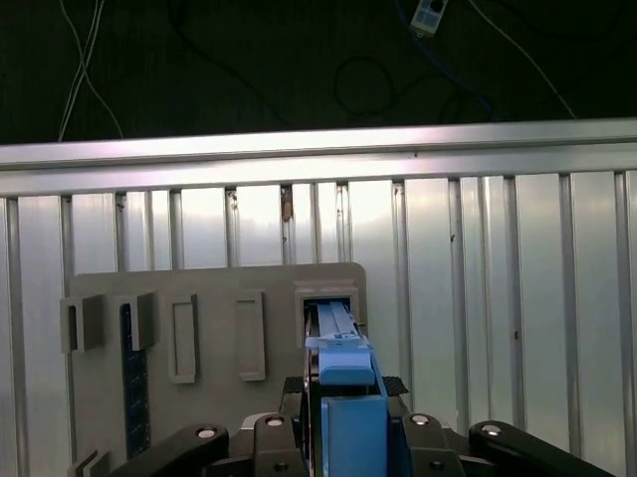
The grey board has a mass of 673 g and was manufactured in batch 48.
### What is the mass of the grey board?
673 g

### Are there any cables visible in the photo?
Yes, there are.

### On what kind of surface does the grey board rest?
It rests on a ridged, silver-coloured metal surface.

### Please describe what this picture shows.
A black gripper is positioned around a blue object at a slot in a grey board with several raised rectangular frames, with cables on a dark area beyond.

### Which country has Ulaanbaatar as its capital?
Mongolia

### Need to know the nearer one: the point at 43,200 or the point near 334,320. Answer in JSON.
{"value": "point near 334,320"}

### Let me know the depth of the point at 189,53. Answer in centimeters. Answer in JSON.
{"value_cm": 112.0}

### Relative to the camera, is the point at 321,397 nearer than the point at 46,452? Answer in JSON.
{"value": true}

